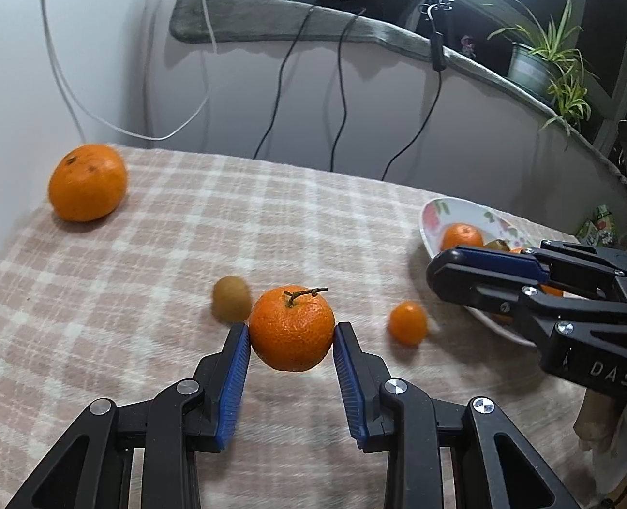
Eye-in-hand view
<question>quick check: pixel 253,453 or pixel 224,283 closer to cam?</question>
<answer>pixel 253,453</answer>
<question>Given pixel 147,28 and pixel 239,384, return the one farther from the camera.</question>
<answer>pixel 147,28</answer>
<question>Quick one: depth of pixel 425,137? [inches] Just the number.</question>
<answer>18.9</answer>
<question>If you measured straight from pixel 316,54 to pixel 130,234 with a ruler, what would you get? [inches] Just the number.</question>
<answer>14.4</answer>
